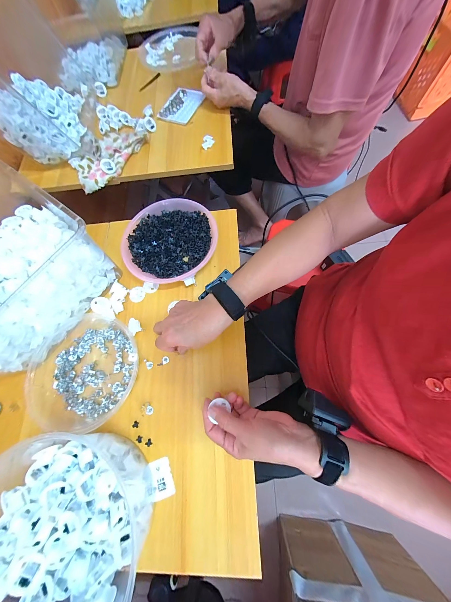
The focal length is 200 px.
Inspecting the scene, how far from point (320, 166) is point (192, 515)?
32.92 inches

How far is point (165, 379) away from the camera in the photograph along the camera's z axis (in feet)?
1.18

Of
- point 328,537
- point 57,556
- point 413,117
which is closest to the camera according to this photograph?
point 57,556

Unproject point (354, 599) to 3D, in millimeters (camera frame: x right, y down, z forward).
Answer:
(271, 626, 427)

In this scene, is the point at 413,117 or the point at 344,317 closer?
the point at 344,317

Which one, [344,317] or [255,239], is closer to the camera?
[344,317]

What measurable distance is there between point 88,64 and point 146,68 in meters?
0.17

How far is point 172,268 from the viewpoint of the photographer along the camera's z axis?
406 millimetres

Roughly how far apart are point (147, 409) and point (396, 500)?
0.34m

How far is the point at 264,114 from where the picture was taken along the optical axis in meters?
0.52

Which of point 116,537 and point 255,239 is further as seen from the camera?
point 255,239

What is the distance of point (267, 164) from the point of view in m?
0.70

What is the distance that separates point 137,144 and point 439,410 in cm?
75.5

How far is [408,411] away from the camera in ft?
0.73

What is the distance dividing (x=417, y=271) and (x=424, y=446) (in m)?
0.19

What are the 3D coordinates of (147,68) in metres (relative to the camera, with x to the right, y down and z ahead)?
(-0.237, -0.708, 0.622)

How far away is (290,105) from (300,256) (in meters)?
0.51

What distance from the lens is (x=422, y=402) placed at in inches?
8.13

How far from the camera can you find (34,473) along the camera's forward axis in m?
0.29

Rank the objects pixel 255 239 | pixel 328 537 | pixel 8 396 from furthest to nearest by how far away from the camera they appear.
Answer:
pixel 255 239 > pixel 328 537 > pixel 8 396

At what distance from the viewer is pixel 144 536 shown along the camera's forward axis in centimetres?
27.3

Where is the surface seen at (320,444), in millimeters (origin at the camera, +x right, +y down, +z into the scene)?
(115, 173, 247)

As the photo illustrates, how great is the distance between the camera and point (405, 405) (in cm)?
22.4
